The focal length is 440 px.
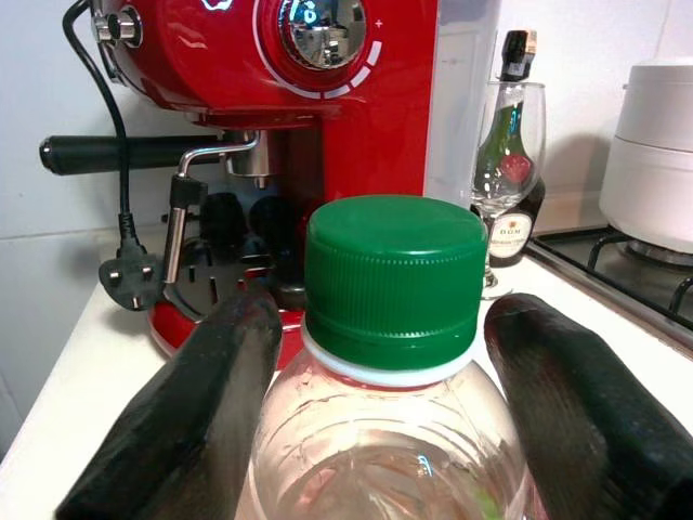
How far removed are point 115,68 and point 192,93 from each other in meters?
0.074

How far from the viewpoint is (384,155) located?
0.922 feet

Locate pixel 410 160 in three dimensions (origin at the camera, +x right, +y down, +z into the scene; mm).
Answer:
(41, -65, 288)

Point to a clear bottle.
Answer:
(390, 432)

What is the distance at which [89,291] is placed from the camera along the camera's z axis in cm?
46.4

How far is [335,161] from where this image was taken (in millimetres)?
280

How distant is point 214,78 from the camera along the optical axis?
0.747 feet

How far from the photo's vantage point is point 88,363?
1.068 ft

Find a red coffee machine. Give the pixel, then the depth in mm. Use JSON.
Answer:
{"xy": [293, 98], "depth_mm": 245}

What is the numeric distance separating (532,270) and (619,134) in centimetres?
17.2

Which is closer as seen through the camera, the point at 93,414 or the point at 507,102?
the point at 93,414

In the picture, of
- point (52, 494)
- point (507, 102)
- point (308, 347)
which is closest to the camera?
point (308, 347)

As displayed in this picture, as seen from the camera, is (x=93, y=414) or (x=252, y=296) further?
(x=93, y=414)

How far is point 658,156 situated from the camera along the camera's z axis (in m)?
0.414

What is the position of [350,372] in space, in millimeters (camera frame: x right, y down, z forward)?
(0, 19, 75)

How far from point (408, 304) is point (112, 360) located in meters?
0.329

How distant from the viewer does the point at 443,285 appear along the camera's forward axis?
0.066 m

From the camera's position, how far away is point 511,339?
0.271 ft

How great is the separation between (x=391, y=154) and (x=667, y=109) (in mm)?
301

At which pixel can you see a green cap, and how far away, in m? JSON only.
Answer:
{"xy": [392, 285], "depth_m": 0.064}
